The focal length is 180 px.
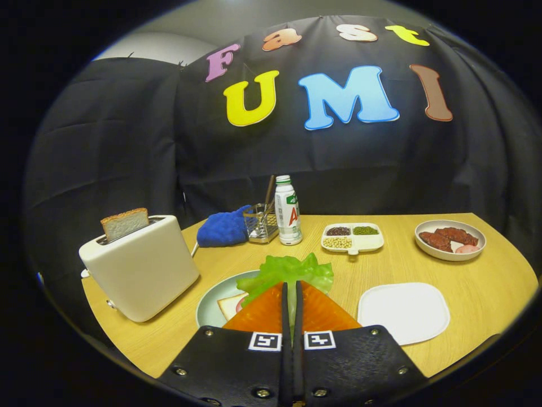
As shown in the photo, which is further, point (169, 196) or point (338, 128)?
point (169, 196)

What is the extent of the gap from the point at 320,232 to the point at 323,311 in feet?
1.610

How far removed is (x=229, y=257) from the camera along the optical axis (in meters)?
0.482

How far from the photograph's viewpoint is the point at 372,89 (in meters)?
0.480

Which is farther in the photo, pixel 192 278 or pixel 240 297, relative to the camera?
pixel 192 278

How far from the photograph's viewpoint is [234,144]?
86.4 centimetres

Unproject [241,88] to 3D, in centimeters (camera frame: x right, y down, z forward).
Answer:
(-17.4, -67.4, 76.8)

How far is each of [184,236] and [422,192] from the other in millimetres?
944

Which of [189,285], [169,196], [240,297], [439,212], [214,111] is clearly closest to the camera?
[240,297]

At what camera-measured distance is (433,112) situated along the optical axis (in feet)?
1.308

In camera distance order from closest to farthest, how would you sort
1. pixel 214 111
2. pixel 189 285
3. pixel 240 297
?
pixel 240 297 → pixel 189 285 → pixel 214 111

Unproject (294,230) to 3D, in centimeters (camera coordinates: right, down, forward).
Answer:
(6.3, 8.6, 49.9)

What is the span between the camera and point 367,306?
0.212m

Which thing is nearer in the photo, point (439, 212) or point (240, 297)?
point (240, 297)

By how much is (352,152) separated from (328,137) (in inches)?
4.43

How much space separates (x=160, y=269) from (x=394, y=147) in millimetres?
779

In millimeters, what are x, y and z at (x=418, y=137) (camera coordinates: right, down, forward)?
(519, -286, 469)

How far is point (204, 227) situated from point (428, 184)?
82.4 centimetres

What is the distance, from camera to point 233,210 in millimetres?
972

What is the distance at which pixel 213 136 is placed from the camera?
90.9 cm

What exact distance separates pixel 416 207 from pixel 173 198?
1.350m

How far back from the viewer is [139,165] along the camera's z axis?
0.887 metres

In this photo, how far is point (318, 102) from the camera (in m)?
0.614
